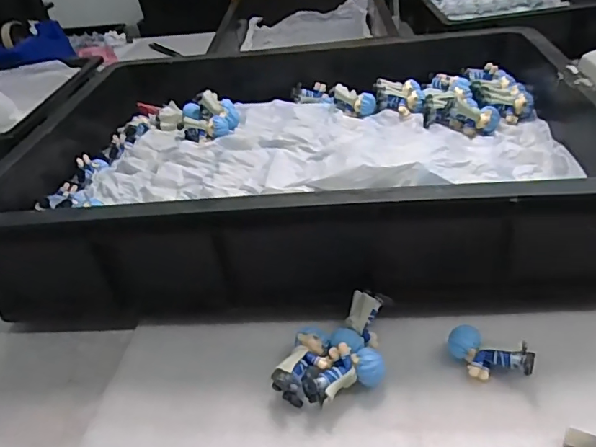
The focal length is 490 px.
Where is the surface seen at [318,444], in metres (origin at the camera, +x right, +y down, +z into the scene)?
(0.015, 0.158, 0.350)

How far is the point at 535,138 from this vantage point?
0.537 m

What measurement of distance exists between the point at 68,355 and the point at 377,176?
1.062 feet

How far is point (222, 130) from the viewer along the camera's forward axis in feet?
2.033

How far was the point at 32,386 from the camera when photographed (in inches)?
16.43

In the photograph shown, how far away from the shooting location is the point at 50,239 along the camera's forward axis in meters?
0.403

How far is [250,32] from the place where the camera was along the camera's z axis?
3.564 ft

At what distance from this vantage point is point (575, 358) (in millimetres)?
367

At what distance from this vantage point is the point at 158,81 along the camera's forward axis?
2.390ft

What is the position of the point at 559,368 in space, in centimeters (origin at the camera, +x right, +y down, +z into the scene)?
(19.7, 10.8, 36.3)

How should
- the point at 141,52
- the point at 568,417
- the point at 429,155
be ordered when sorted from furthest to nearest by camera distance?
the point at 141,52
the point at 429,155
the point at 568,417

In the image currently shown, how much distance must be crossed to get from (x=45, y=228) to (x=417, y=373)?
0.313 metres

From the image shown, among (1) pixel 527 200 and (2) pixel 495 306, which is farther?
(2) pixel 495 306

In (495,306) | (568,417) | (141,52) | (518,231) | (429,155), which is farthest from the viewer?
(141,52)

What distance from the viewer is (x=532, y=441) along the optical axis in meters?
0.326

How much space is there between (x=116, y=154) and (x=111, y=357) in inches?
11.18

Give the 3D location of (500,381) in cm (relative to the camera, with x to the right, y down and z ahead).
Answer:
(15.2, 11.9, 36.5)

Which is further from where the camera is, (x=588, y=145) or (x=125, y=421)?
(x=588, y=145)

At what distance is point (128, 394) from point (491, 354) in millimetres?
287

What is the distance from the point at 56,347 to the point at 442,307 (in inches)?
13.47

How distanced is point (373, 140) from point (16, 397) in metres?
0.405

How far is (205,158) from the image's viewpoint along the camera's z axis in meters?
0.584
